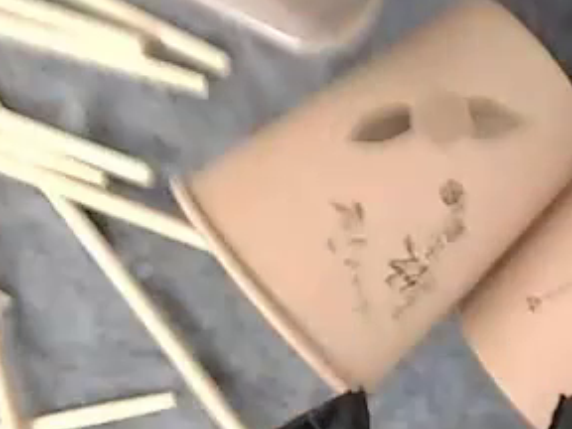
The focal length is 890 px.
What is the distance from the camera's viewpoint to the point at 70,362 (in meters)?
0.275

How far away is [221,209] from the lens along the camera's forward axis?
20.2 cm

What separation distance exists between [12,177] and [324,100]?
108mm

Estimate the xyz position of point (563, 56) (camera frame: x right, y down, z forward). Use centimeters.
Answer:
(7.8, -4.5, 25.0)

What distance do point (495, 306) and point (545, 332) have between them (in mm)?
16

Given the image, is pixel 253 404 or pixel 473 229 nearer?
pixel 473 229

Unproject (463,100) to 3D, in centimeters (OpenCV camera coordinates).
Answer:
(4.0, -2.6, 20.0)

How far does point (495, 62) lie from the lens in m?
0.204

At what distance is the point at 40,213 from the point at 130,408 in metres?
0.062

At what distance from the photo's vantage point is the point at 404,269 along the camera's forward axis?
197mm

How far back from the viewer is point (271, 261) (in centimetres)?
19.6

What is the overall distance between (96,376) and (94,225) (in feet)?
0.146

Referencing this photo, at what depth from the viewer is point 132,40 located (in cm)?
26.3

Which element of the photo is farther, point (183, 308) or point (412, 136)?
point (183, 308)

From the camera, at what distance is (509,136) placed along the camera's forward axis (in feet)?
0.654

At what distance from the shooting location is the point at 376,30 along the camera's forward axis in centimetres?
25.8

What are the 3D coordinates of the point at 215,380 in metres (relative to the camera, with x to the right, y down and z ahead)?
(-0.021, 0.049, 0.269)

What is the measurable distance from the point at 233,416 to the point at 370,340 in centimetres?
7.8

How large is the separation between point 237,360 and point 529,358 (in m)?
0.096

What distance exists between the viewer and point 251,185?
0.667ft
